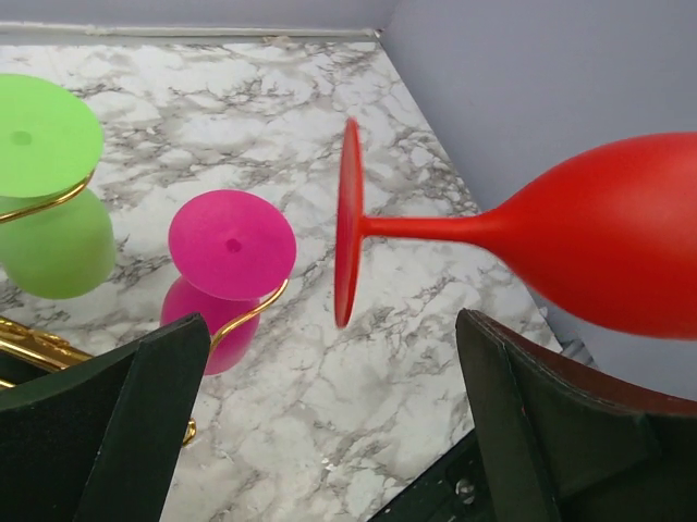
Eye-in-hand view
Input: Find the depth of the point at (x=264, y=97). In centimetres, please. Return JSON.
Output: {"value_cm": 67.1}
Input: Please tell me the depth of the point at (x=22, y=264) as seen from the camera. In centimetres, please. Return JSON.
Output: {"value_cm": 29.5}
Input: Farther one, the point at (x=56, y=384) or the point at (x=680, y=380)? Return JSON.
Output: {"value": "point at (x=680, y=380)"}
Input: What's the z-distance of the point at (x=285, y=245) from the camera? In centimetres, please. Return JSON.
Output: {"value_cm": 26.8}
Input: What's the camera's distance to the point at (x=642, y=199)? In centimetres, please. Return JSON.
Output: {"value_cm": 13.5}
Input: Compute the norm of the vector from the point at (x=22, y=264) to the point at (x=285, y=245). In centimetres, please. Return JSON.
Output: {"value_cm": 19.1}
